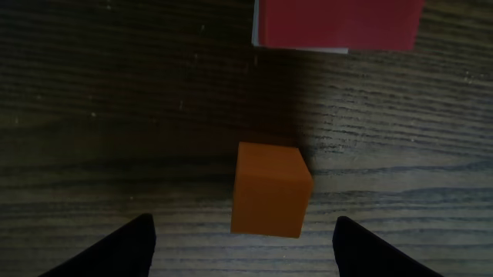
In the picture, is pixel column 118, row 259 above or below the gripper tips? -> below
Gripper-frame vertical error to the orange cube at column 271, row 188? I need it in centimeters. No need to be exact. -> 2 up
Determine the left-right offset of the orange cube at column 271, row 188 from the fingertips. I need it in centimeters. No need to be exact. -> 1 to the right
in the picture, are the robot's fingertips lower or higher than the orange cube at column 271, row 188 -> lower
